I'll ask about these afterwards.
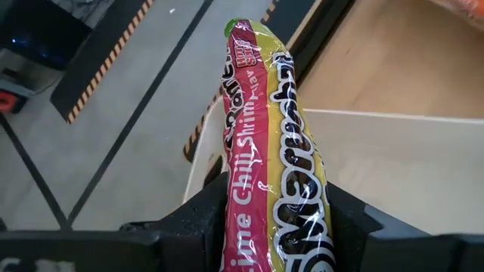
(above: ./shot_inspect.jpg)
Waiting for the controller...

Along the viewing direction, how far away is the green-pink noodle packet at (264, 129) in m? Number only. 0.08
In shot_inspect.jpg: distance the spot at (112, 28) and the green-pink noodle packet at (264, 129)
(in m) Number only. 2.26
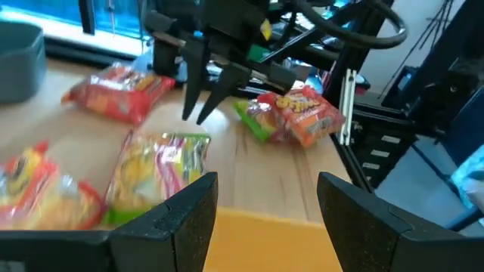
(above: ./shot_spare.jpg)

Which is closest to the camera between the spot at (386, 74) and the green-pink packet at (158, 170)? green-pink packet at (158, 170)
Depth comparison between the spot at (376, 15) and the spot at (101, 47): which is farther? spot at (101, 47)
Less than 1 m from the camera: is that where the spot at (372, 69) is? nope
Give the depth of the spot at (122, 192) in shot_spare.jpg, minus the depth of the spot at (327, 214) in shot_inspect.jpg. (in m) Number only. 0.17
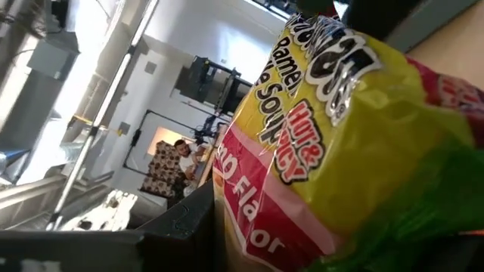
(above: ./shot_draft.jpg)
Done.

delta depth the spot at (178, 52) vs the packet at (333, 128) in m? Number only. 3.99
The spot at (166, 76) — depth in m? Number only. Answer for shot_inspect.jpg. 1.50
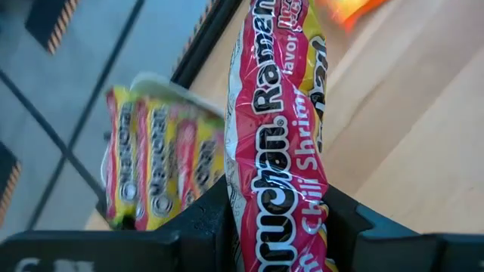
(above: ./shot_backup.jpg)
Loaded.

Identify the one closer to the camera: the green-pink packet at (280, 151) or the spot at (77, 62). green-pink packet at (280, 151)
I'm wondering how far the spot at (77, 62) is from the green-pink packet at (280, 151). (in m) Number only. 2.03
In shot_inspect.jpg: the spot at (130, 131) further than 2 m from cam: nope
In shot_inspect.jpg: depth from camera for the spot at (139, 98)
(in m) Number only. 1.56
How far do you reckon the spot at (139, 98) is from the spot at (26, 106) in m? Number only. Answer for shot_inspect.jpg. 1.43
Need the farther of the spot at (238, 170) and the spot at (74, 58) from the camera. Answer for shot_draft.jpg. spot at (74, 58)
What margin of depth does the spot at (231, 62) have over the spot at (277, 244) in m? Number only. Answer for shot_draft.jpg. 4.36
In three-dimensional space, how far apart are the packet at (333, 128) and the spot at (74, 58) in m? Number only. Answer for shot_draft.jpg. 3.26
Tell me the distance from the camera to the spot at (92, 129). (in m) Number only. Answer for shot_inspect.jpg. 1.68
